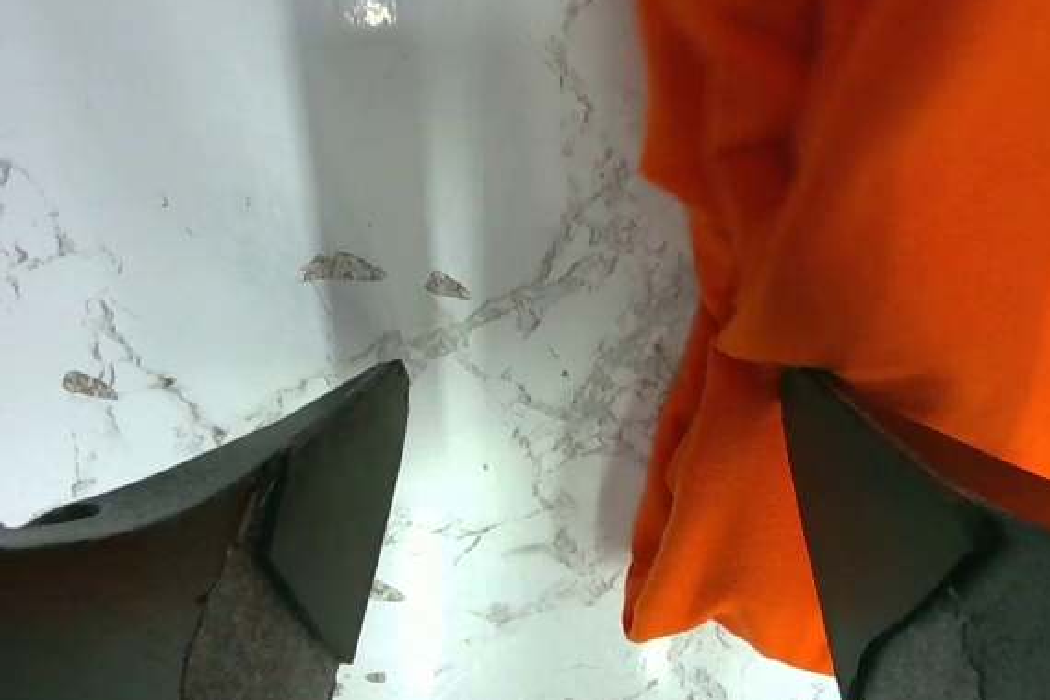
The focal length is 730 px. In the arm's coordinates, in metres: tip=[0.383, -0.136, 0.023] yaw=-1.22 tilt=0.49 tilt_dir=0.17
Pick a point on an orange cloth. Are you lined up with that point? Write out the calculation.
Orange cloth: at (910, 45)
Spot straight below the gripper: (587, 351)
Error right in the picture ≈ 0.046 m
Error up in the picture ≈ 0.066 m
Picture right, in the arm's axes = (cos(yaw), sin(yaw)) = (cos(-1.22), sin(-1.22)) = (0.344, -0.939)
Picture up, in the arm's axes = (-sin(yaw), cos(yaw)) = (0.939, 0.344)
Move = error right × picture right + error up × picture up = 0.046 × (0.344, -0.939) + 0.066 × (0.939, 0.344) = (0.078, -0.020) m
New position = tip + move = (0.383, -0.136) + (0.078, -0.020) = (0.461, -0.156) m
Length of the move = √(0.078² + (-0.020)²) = 0.081 m
Lined up (within 0.02 m)? 0.081 ≥ 0.02, so no
